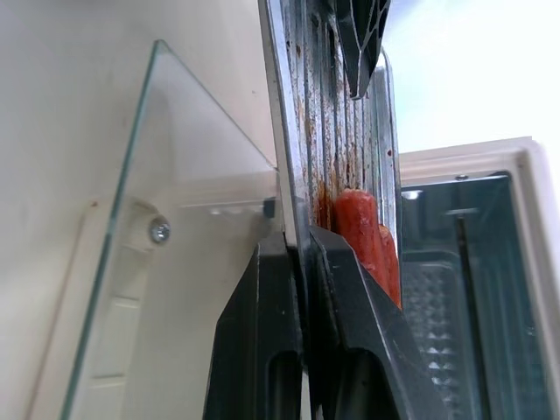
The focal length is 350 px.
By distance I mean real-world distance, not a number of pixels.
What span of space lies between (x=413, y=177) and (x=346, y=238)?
149mm

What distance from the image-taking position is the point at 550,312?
0.188 meters

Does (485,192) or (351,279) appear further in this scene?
(485,192)

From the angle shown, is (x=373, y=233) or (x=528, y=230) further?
(x=528, y=230)

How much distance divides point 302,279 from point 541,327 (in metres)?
0.197

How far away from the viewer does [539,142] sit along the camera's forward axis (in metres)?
0.202

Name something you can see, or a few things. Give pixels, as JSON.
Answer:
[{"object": "open door", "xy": [176, 254]}]

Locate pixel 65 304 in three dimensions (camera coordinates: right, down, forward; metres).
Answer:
(-0.080, 0.037, 0.130)

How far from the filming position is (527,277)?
0.205 metres

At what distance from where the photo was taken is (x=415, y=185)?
24.4 cm

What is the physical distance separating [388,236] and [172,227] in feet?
0.374

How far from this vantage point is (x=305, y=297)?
0.230ft

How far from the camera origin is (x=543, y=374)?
0.194 metres

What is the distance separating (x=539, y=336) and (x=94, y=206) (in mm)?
246

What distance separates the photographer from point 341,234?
0.375 feet

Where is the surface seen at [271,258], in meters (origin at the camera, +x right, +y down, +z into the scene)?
(-0.001, 0.010, 0.072)

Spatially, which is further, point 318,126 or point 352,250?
point 318,126

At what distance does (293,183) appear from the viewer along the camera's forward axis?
0.072 metres
